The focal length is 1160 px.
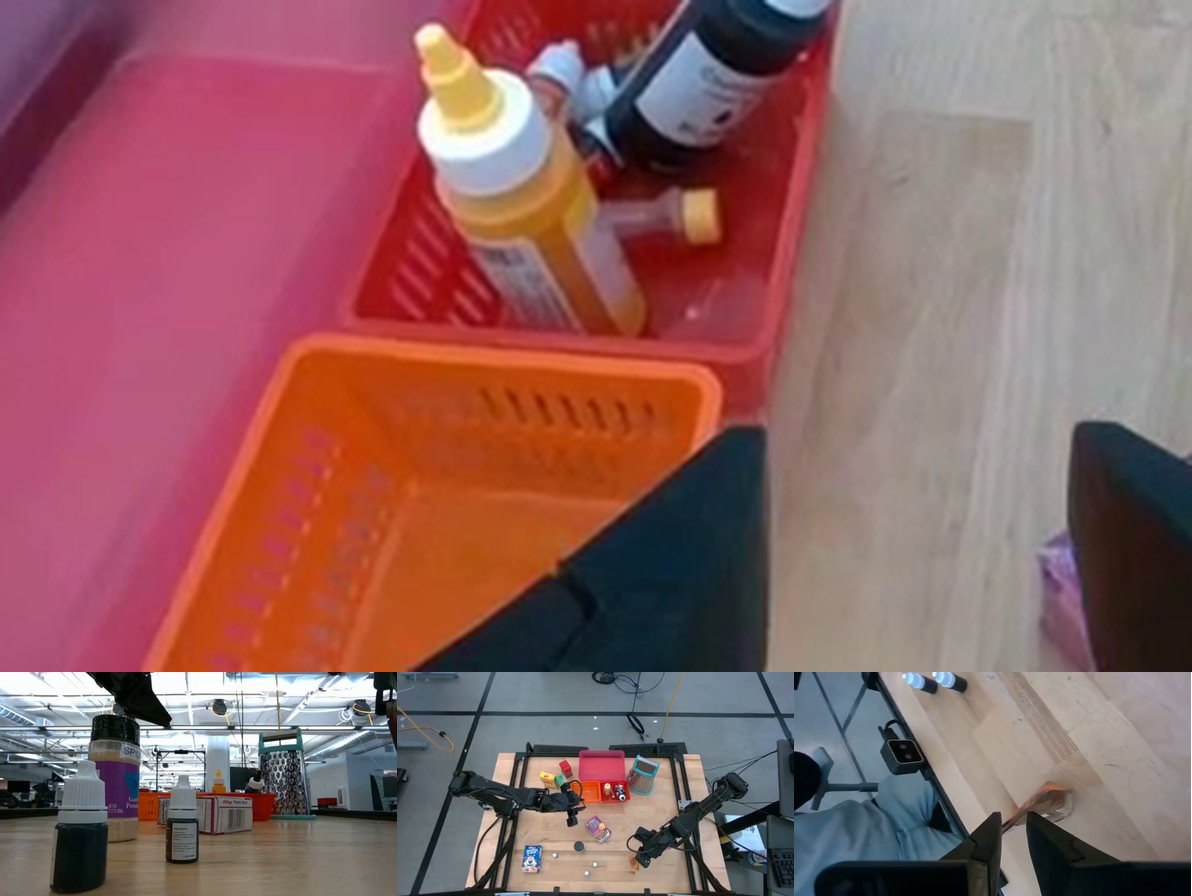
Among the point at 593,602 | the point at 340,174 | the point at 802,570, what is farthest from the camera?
the point at 340,174

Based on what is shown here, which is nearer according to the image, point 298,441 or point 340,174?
point 298,441

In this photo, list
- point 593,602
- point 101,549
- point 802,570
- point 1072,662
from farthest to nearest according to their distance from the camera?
point 101,549 > point 802,570 > point 1072,662 > point 593,602

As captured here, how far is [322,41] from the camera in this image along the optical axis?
427 millimetres

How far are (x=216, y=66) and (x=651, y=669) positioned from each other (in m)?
0.431

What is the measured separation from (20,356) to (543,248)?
8.20 inches

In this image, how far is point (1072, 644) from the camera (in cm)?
24.8

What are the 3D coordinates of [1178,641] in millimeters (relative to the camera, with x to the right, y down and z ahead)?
(41, 22, 77)

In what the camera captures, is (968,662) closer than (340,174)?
Yes

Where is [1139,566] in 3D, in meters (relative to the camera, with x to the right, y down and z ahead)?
(0.041, 0.018, 0.083)

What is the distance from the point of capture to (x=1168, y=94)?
0.330 m

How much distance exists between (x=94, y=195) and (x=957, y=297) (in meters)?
0.300

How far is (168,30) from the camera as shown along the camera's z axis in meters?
0.454

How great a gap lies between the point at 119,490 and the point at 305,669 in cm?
9.8

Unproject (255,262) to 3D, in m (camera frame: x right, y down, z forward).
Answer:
(-0.108, -0.024, 0.399)

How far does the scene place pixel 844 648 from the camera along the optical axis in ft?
0.917

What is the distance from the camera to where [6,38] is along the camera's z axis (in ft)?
1.411

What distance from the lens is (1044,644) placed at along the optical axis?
0.265m

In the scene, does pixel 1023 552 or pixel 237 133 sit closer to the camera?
pixel 1023 552

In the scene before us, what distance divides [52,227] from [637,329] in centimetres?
22.4

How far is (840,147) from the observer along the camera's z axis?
355mm

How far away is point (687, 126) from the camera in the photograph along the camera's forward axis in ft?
1.081

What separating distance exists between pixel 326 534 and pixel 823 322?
0.142 metres
